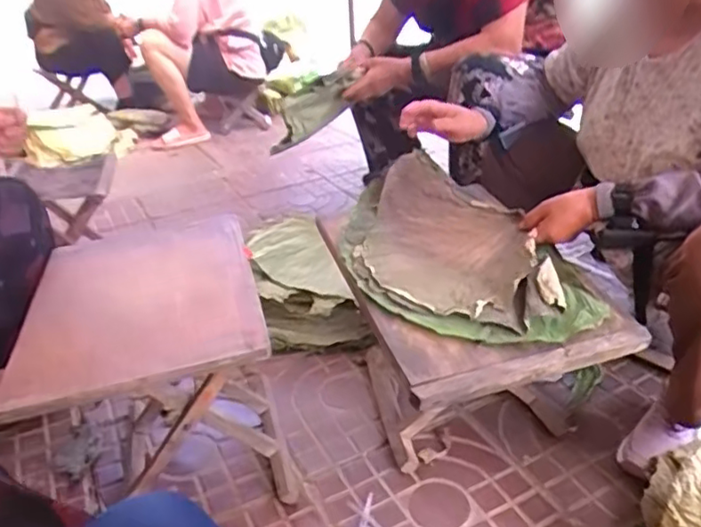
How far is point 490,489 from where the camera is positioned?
96.9 cm

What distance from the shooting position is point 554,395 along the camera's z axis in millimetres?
1128

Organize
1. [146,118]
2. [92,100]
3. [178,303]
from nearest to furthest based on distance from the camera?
[178,303] < [92,100] < [146,118]

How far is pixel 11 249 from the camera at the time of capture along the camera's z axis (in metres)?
1.01

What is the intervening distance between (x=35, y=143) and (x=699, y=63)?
1.86 metres

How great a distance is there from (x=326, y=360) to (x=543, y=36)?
3.051 feet

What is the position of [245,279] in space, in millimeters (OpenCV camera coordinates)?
(-158, 25, 930)

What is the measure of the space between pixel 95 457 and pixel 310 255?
24.17 inches

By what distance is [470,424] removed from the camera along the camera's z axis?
109.8cm

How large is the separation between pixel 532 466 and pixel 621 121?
1.869ft

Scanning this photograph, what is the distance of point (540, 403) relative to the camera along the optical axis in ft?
3.58

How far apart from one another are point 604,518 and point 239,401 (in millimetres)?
623

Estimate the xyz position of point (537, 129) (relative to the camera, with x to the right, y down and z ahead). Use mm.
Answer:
(347, -248, 1141)

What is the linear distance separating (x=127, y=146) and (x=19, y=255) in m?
1.40

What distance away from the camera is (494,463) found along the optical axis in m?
1.02

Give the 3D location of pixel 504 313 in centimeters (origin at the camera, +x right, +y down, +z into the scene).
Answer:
(20.3, 6.6, 81.3)

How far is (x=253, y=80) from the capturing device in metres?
2.53

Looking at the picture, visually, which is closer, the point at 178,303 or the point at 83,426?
the point at 178,303

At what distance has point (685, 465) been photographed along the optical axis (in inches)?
30.98

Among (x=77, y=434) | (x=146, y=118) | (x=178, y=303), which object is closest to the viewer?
(x=178, y=303)

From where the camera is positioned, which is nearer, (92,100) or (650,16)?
(650,16)

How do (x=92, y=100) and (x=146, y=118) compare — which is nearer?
(x=92, y=100)

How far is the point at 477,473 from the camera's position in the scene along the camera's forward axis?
99.7 centimetres
